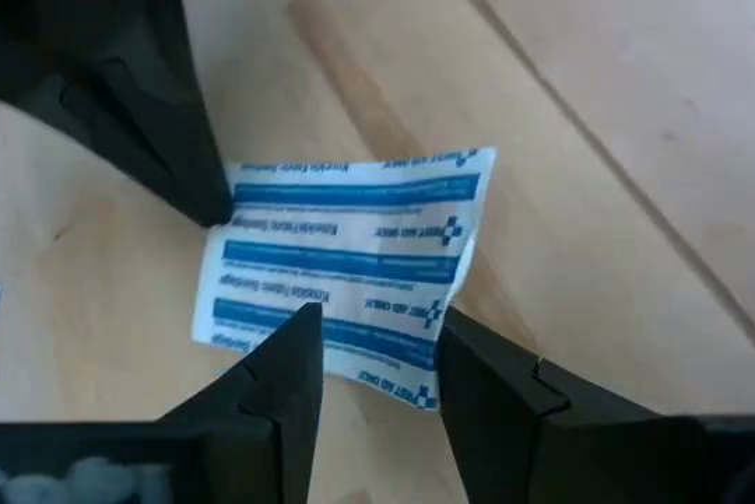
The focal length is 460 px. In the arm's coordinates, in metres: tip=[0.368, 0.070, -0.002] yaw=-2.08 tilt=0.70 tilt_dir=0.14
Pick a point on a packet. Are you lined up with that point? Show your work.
Packet: pixel (343, 273)
Where the gripper would land, going straight down: (392, 328)
Offset right in the image ≈ -0.014 m
Offset up in the image ≈ 0.014 m
Image right, in the arm's axes = (cos(yaw), sin(yaw)) = (cos(-2.08), sin(-2.08)) = (-0.487, -0.873)
Image up, in the arm's axes = (-sin(yaw), cos(yaw)) = (0.873, -0.487)
Move = offset right · image right + offset up · image up = -0.014 · (-0.487, -0.873) + 0.014 · (0.873, -0.487) = (0.019, 0.005) m
Goal = tip + move = (0.368, 0.070) + (0.019, 0.005) = (0.387, 0.075) m
Length of the move = √(0.019² + 0.005²) = 0.01965 m
Lined up (within 0.02 m)? 0.01965 < 0.02, so yes
